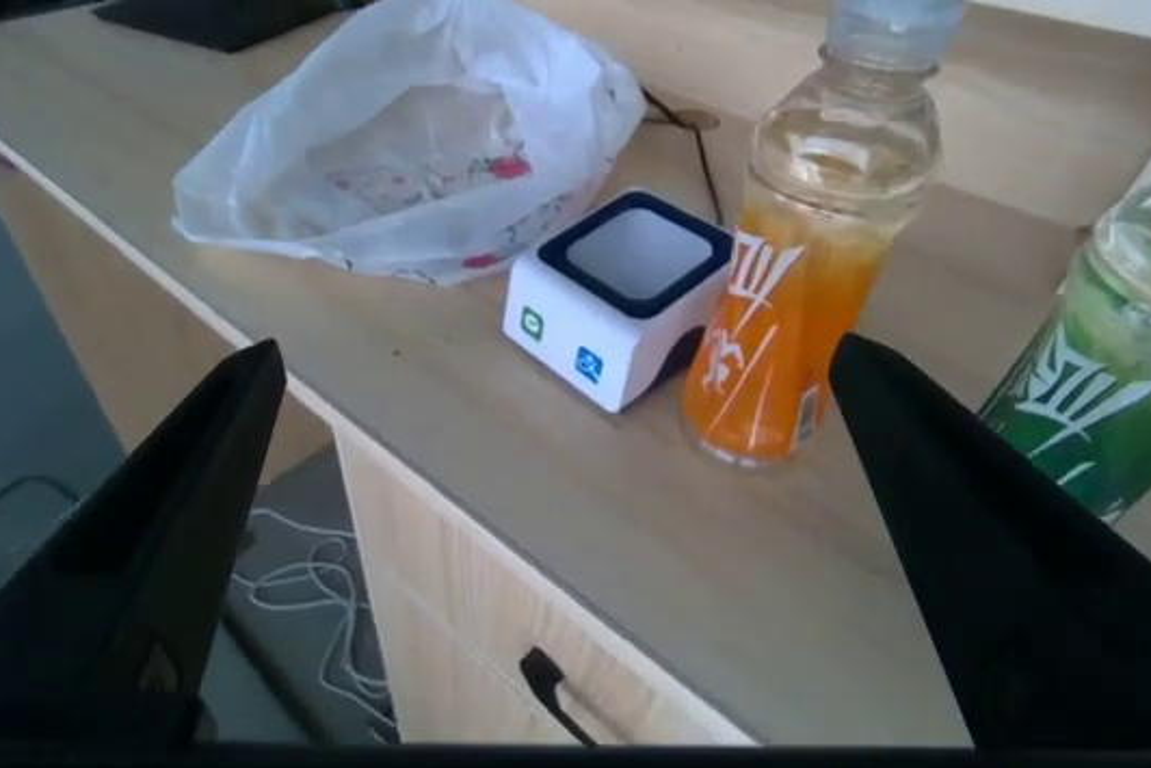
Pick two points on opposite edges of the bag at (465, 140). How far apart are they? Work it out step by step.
Actual span: about 29.9 cm
Edge pixels: (243, 110), (613, 161)
Span in pixels = sqrt((613 - 243)^2 + (161 - 110)^2) = 373 px
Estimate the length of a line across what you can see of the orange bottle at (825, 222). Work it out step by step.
Actual span: about 6.0 cm
Edge pixels: (744, 186), (888, 251)
Span in pixels = sqrt((888 - 744)^2 + (251 - 186)^2) = 158 px
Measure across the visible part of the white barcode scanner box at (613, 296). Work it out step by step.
Actual span: about 12.6 cm
Edge pixels: (557, 374), (678, 208)
Span in pixels = sqrt((678 - 557)^2 + (374 - 208)^2) = 205 px
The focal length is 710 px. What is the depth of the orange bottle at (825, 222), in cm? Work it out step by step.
Distance = focal length * actual span / span in pixels = 710 * 6.0 / 158 = 27.0 cm
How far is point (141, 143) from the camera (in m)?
0.662
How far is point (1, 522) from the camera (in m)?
1.521
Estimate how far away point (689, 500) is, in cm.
37.4
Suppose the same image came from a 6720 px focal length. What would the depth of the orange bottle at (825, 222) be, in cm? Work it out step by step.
Distance = focal length * actual span / span in pixels = 6720 * 6.0 / 158 = 255.2 cm
